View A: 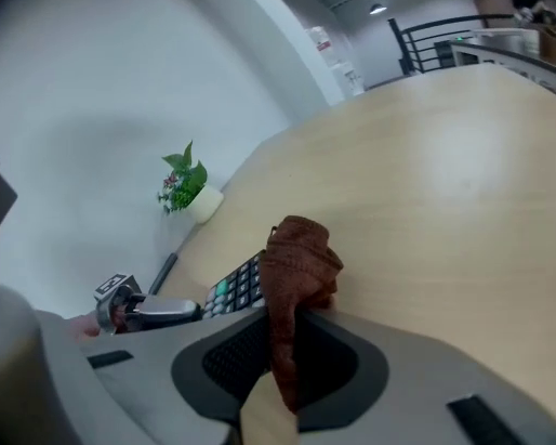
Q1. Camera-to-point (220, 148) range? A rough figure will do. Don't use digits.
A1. Sixty-seven centimetres

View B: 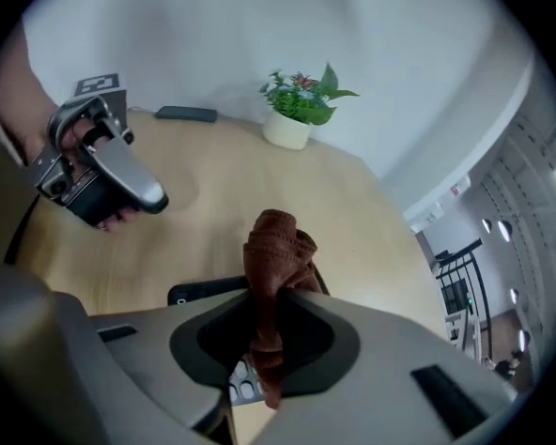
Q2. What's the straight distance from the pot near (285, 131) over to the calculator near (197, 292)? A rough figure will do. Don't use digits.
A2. Thirty-five centimetres

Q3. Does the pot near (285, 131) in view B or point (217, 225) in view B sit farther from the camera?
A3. The pot near (285, 131) in view B

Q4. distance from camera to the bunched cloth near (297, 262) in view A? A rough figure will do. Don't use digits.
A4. Ten centimetres

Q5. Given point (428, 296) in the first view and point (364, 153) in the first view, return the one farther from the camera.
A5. Point (364, 153) in the first view

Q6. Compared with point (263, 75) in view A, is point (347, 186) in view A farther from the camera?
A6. No

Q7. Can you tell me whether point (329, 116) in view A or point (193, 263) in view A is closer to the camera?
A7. Point (193, 263) in view A

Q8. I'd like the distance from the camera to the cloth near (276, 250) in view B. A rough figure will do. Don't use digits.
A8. Ten centimetres

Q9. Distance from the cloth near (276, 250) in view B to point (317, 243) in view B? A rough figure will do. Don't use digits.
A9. Fourteen centimetres

